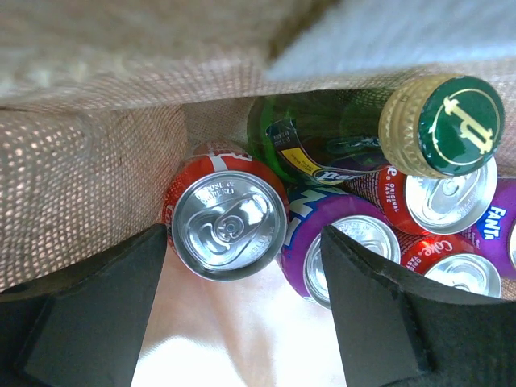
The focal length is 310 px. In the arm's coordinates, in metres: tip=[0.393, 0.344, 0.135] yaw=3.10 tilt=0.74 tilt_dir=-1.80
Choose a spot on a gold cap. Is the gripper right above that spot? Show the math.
Gold cap: pixel (439, 121)
Where the gripper would land: (242, 232)
Offset right in the picture ~ 0.038 m
Offset up in the picture ~ 0.047 m
Picture right, in the arm's axes = (cos(yaw), sin(yaw)) = (cos(3.10), sin(3.10)) = (-0.999, 0.042)
Picture up, in the arm's axes = (-sin(yaw), cos(yaw)) = (-0.042, -0.999)
Move = offset right * picture right + offset up * picture up = 0.038 * (-0.999, 0.042) + 0.047 * (-0.042, -0.999) = (-0.040, -0.045) m
Goal = tip + move = (0.393, 0.344) + (-0.040, -0.045) = (0.353, 0.299) m
Distance to move = sqrt((-0.040)**2 + (-0.045)**2) = 0.060 m
Lined up (within 0.02 m)? 0.060 >= 0.02, so no
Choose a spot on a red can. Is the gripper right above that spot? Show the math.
Red can: pixel (230, 230)
Where the gripper would land: (242, 232)
Offset right in the picture ~ -0.006 m
Offset up in the picture ~ 0.002 m
Picture right, in the arm's axes = (cos(yaw), sin(yaw)) = (cos(3.10), sin(3.10)) = (-0.999, 0.042)
Picture up, in the arm's axes = (-sin(yaw), cos(yaw)) = (-0.042, -0.999)
Move = offset right * picture right + offset up * picture up = -0.006 * (-0.999, 0.042) + 0.002 * (-0.042, -0.999) = (0.006, -0.002) m
Goal = tip + move = (0.393, 0.344) + (0.006, -0.002) = (0.399, 0.342) m
Distance to move = sqrt(0.006**2 + (-0.002)**2) = 0.006 m
Lined up (within 0.02 m)? 0.006 < 0.02, so yes
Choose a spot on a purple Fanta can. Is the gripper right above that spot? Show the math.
Purple Fanta can: pixel (303, 235)
Where the gripper would land: (242, 232)
Offset right in the picture ~ 0.032 m
Offset up in the picture ~ -0.006 m
Picture right, in the arm's axes = (cos(yaw), sin(yaw)) = (cos(3.10), sin(3.10)) = (-0.999, 0.042)
Picture up, in the arm's axes = (-sin(yaw), cos(yaw)) = (-0.042, -0.999)
Move = offset right * picture right + offset up * picture up = 0.032 * (-0.999, 0.042) + (-0.006) * (-0.042, -0.999) = (-0.032, 0.007) m
Goal = tip + move = (0.393, 0.344) + (-0.032, 0.007) = (0.361, 0.351) m
Distance to move = sqrt((-0.032)**2 + 0.007**2) = 0.033 m
Lined up (within 0.02 m)? 0.033 >= 0.02, so no
